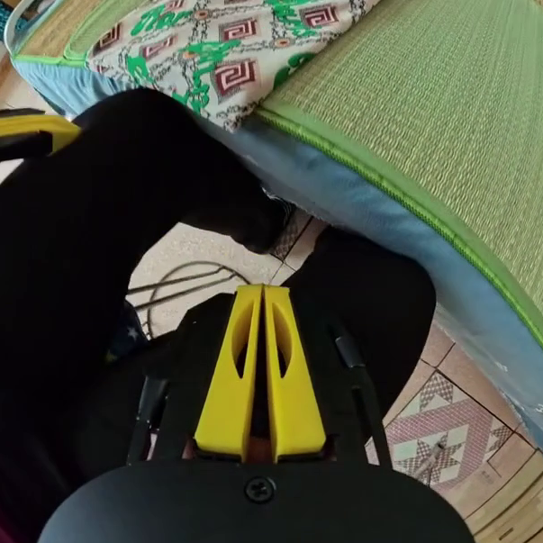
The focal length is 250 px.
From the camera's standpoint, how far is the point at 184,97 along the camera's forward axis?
0.229 meters

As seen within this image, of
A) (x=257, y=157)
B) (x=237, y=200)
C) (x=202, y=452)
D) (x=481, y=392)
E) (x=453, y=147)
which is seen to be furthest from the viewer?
(x=481, y=392)

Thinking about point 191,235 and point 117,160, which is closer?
point 117,160

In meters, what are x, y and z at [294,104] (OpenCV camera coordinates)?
(0.023, -0.164, 0.219)

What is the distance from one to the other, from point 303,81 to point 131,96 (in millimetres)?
200

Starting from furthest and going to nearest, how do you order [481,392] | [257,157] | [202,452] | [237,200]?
[481,392], [237,200], [257,157], [202,452]

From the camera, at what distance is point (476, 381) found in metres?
0.732

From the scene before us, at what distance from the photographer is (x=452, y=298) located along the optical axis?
265mm

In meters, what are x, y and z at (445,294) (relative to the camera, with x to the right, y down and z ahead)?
(0.215, 0.023, 0.269)

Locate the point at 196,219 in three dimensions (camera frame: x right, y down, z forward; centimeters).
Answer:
(-13.5, -9.6, 44.3)

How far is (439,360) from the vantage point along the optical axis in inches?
30.46

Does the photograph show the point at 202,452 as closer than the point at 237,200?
Yes

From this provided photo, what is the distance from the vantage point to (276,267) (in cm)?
87.7

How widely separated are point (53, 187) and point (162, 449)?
262 mm

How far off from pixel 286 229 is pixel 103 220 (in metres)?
0.668

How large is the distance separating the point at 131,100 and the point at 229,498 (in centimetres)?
35.5

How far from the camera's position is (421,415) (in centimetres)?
77.6

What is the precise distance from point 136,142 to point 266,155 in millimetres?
148

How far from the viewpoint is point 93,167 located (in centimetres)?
21.0

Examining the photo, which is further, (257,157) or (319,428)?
(257,157)

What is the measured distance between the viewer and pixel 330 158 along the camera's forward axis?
227 mm

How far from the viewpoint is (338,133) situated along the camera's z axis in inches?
8.42

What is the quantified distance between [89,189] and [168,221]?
0.413ft
